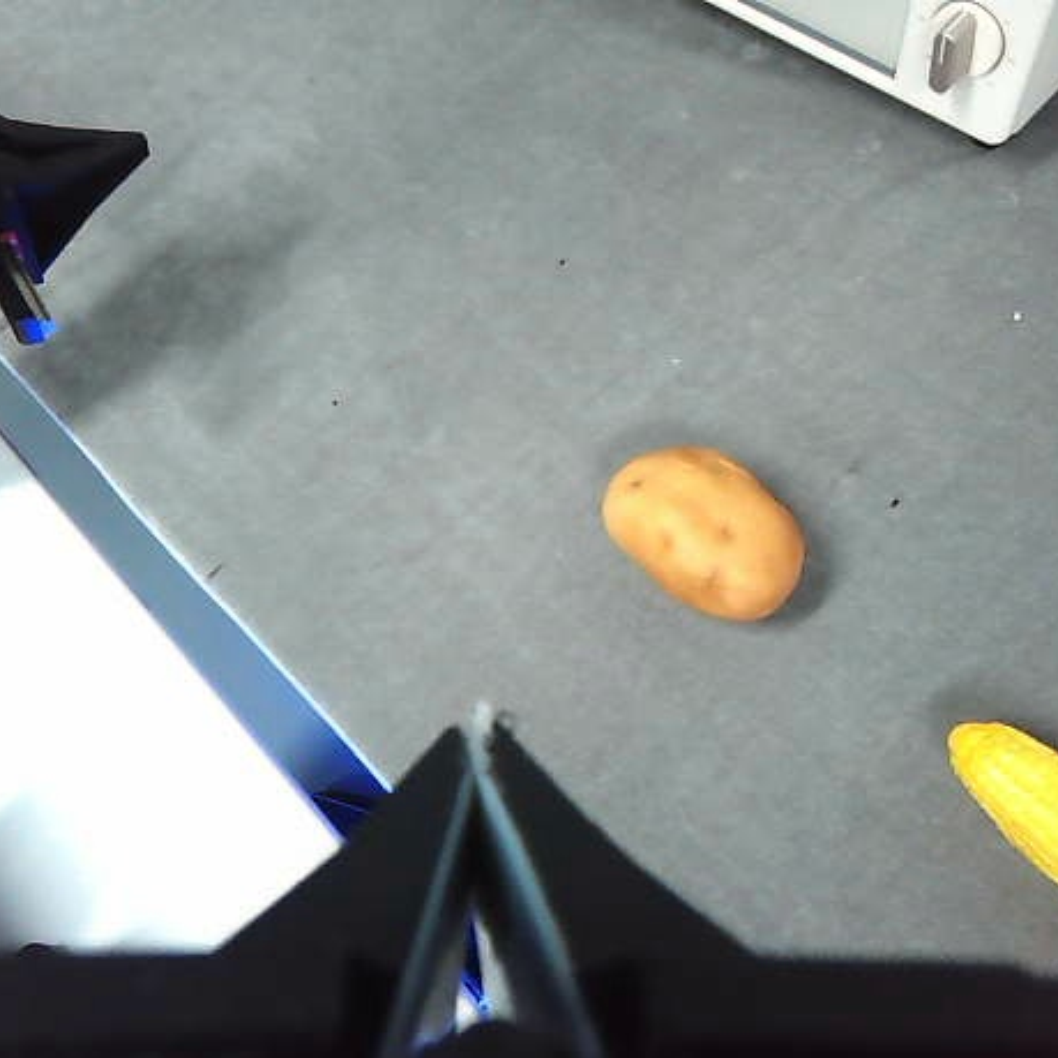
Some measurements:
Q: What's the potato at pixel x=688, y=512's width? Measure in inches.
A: approximately 2.3in
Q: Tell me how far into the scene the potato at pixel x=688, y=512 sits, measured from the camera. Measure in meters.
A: approximately 0.431m
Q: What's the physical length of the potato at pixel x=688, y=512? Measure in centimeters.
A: approximately 8.8cm
